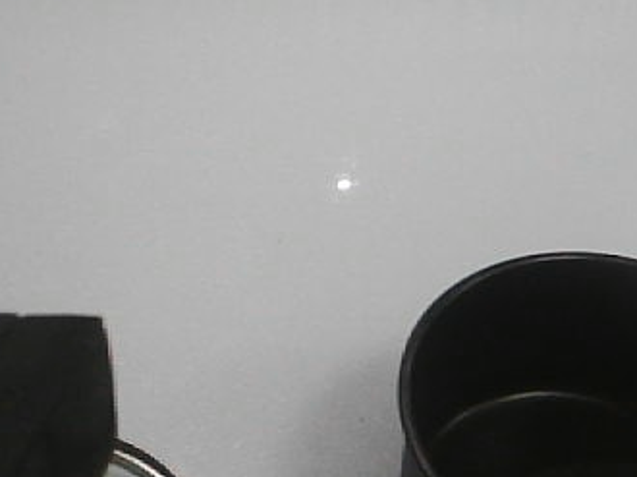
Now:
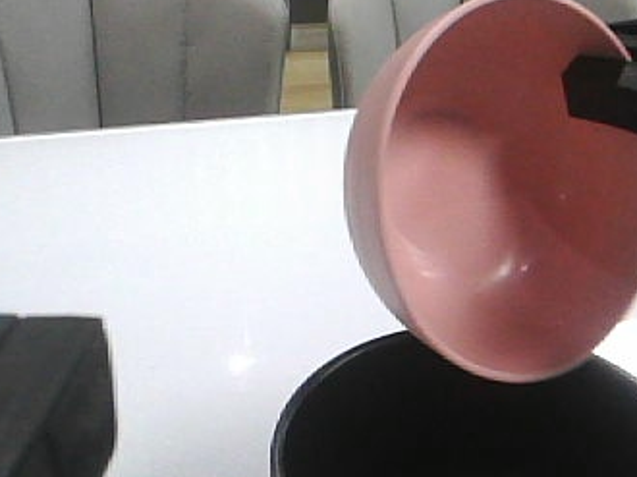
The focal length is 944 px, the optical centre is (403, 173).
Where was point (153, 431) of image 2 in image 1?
[277, 308]
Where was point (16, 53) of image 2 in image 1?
out of view
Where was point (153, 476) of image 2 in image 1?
[276, 354]
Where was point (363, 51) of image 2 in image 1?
out of view
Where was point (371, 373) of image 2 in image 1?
[501, 294]
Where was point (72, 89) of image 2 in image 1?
out of view
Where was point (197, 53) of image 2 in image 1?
out of view
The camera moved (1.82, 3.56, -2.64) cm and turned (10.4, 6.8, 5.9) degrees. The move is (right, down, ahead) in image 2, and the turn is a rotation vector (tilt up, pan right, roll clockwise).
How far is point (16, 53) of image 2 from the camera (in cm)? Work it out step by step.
Match in image 1: out of view, so can't triangulate
Depth by eye ≈ 125.0 cm
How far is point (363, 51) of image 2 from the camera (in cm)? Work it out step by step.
Match in image 1: out of view, so can't triangulate
Depth by eye ≈ 128.7 cm
